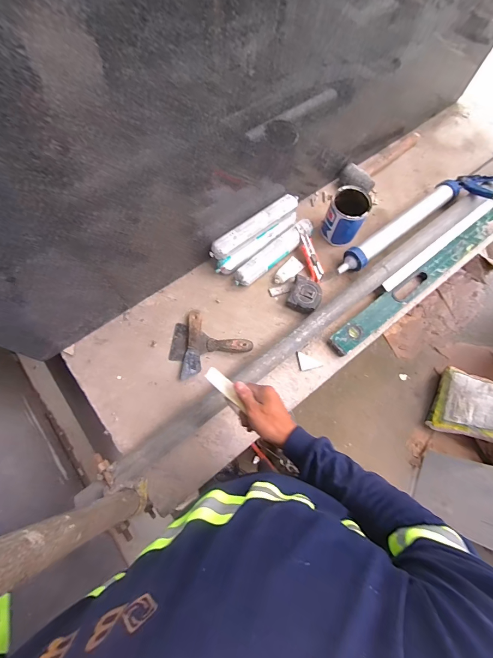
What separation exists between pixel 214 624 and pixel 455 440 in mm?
1578

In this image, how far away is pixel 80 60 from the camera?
0.341 metres

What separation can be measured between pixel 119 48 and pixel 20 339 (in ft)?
1.788

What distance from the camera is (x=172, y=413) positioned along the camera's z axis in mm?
741

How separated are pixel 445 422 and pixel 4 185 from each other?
5.445 ft

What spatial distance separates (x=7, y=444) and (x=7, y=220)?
25.19 inches

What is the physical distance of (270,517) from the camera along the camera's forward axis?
0.905 feet

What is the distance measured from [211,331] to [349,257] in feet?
1.358

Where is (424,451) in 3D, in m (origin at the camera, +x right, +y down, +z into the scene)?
(0.820, 0.565, 1.442)

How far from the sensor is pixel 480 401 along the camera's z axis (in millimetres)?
1331

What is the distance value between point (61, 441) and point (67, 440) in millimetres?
27

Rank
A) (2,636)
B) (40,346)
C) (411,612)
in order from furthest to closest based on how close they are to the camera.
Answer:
1. (40,346)
2. (2,636)
3. (411,612)

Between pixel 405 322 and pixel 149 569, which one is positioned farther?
pixel 405 322

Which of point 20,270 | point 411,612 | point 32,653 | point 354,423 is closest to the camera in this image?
point 411,612

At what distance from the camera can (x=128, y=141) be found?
17.70 inches

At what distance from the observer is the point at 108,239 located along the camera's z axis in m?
0.572

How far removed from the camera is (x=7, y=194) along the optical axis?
15.88 inches

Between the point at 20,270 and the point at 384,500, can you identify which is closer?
the point at 384,500

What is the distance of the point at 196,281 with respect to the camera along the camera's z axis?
0.841 m

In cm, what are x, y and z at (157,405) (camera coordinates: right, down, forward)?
(-21.1, 18.1, 74.2)

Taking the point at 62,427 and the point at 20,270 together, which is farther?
the point at 62,427

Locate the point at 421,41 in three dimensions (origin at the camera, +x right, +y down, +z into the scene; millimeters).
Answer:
(400, -656, 713)

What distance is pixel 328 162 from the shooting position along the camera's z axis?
87.4 cm
